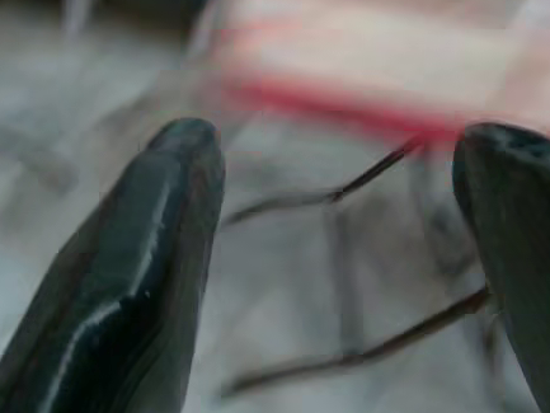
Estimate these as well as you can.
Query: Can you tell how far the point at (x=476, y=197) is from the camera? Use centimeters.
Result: Estimated at 9.2 centimeters.
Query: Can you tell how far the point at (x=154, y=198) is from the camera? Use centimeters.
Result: Estimated at 6.4 centimeters.
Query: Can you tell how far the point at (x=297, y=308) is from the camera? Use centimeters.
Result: Estimated at 90.1 centimeters.
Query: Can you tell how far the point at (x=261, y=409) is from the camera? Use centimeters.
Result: Estimated at 78.9 centimeters.
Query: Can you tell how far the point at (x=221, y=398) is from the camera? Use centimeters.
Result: Estimated at 78.3 centimeters.
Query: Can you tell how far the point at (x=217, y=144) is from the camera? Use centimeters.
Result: Estimated at 9.4 centimeters.
